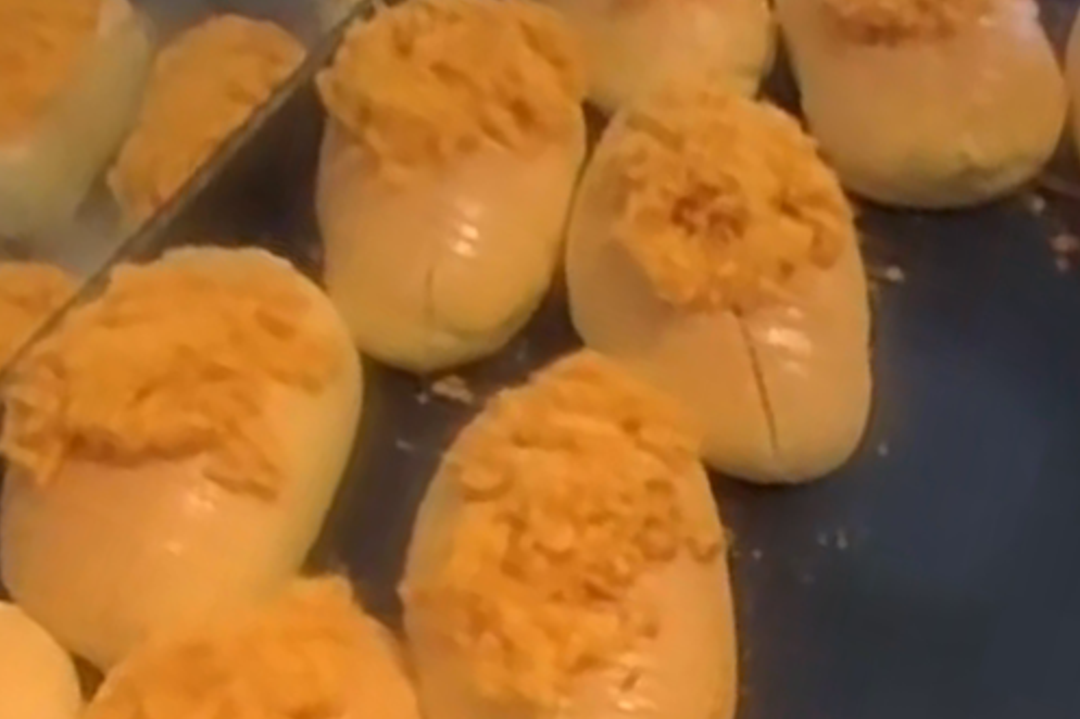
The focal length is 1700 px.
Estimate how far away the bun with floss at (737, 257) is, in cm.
45.3
